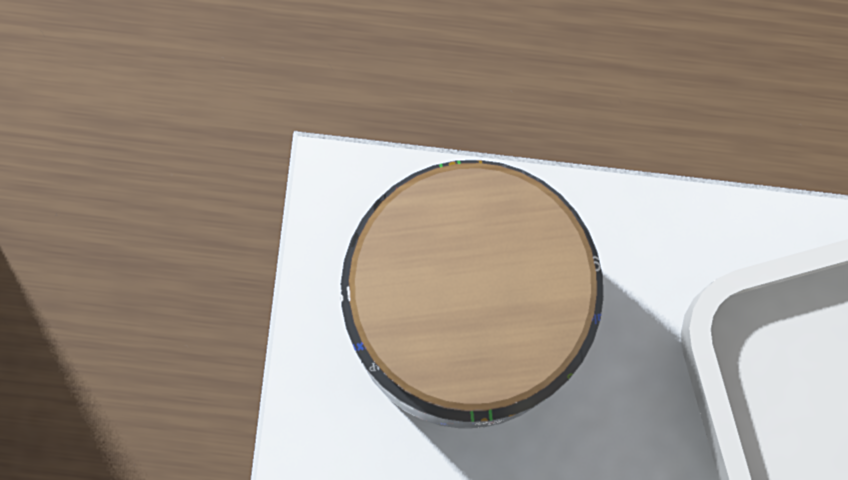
Question: When you look at this photo, can you tell me which of the two, the jar near (x=471, y=292) or the spot at pixel (x=771, y=84), is positioned farther away from the camera that took it?
[A] the jar near (x=471, y=292)
[B] the spot at pixel (x=771, y=84)
Answer: B

Question: Depth-wise, the spot at pixel (x=383, y=202) or the spot at pixel (x=197, y=191): which comes first?
[A] the spot at pixel (x=383, y=202)
[B] the spot at pixel (x=197, y=191)
Answer: A

Question: Say the depth of the spot at pixel (x=465, y=373).
[A] 45.4 cm
[B] 84.6 cm
[C] 24.4 cm
Answer: B

Question: Which is farther away in this picture, the spot at pixel (x=389, y=368) or the spot at pixel (x=73, y=353)?
[A] the spot at pixel (x=73, y=353)
[B] the spot at pixel (x=389, y=368)
Answer: A

Question: Please tell me the depth of the spot at pixel (x=514, y=396) as seen from the camera.
[A] 84.5 cm
[B] 150.5 cm
Answer: A

